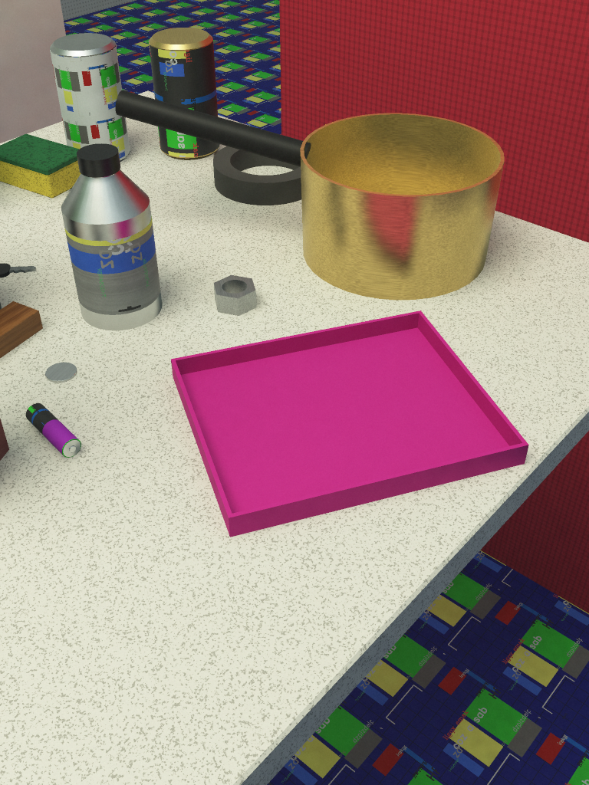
Q1. Give the depth of pixel [218, 60] relative to the camera.
1) 3597 millimetres
2) 1647 millimetres
A1. 1) 3597 millimetres

Q2. delta depth the can near [89, 90] vs the battery near [53, 430]?
1) 297 millimetres
2) 146 millimetres
3) 72 millimetres
A2. 1) 297 millimetres

Q3. Find the distance between the nut near [235, 295] and the camera.
1) 342 millimetres
2) 1383 millimetres
3) 688 millimetres
A3. 3) 688 millimetres

